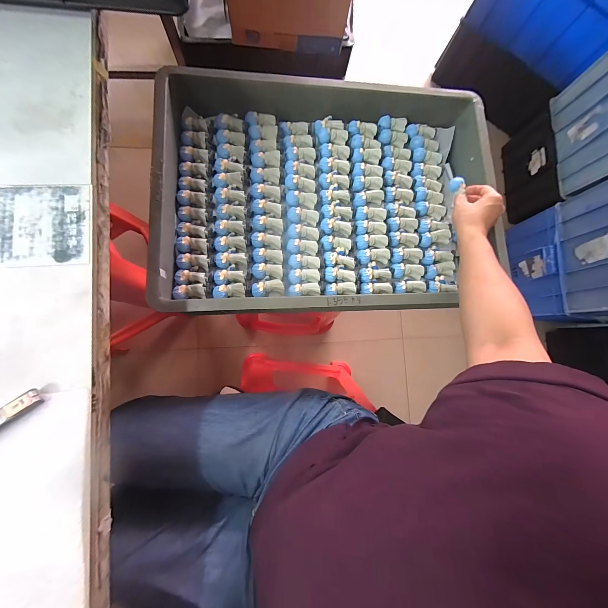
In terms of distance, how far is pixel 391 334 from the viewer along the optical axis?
3.488 ft

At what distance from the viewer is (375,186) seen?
49.8 centimetres

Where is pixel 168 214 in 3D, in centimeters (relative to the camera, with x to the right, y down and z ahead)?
(-22.2, -14.7, 42.8)

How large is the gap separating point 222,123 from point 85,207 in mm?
347

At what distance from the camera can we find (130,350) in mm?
935

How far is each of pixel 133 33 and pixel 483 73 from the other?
1.350 meters

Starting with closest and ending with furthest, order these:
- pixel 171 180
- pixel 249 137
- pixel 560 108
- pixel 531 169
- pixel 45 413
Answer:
pixel 45 413 → pixel 171 180 → pixel 249 137 → pixel 560 108 → pixel 531 169

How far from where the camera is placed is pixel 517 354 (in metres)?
0.285

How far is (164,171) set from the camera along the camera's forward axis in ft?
1.378

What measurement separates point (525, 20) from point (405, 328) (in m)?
1.155

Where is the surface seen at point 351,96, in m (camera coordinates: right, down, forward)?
(0.092, -0.402, 0.507)

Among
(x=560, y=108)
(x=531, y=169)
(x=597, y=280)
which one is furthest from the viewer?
(x=531, y=169)

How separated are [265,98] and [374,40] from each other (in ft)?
4.189

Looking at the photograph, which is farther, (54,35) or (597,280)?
(597,280)

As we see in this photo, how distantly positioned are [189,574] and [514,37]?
68.68 inches

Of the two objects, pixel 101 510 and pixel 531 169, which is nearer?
pixel 101 510

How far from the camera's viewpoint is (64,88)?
0.271 m

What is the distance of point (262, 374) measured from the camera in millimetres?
746

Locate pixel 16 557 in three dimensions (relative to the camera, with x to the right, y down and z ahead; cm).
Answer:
(-23.7, 21.0, 21.6)

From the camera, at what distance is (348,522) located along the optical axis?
0.201 m

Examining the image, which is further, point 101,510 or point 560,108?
point 560,108

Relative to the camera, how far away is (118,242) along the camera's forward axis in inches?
33.90

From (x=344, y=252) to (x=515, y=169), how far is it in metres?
1.196
